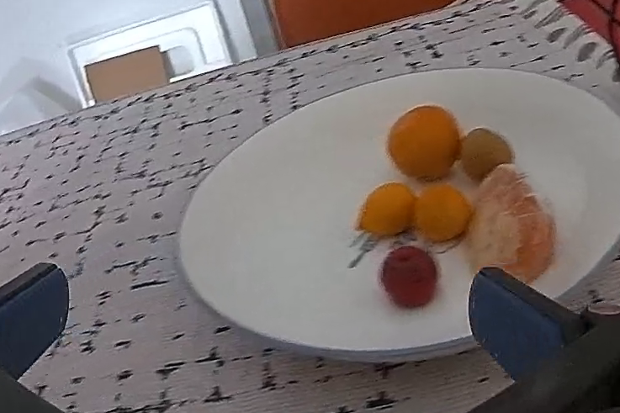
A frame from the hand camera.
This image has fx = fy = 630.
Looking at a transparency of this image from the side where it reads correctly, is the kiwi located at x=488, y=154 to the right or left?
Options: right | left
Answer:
right
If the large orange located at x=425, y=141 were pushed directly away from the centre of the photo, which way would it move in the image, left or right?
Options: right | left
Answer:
right
